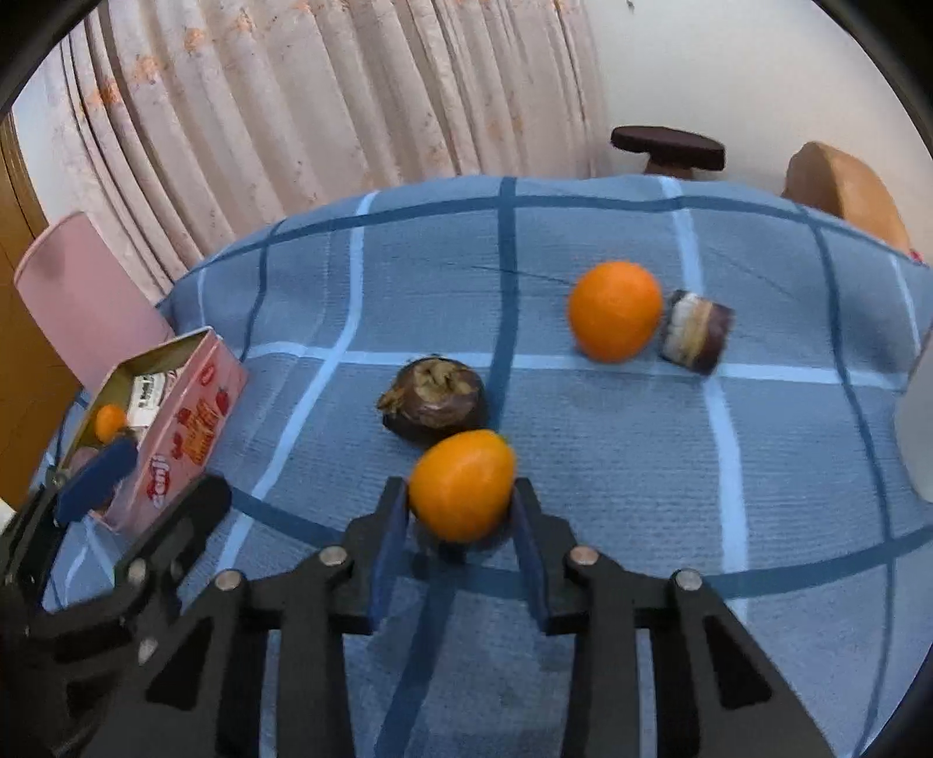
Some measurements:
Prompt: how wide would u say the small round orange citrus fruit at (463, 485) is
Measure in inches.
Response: 1.6 in

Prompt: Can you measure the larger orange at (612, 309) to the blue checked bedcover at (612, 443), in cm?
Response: 5.6 cm

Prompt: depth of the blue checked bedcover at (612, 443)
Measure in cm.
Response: 13.7 cm

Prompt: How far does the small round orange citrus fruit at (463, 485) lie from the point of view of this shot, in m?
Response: 0.109 m

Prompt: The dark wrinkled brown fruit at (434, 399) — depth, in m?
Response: 0.142 m

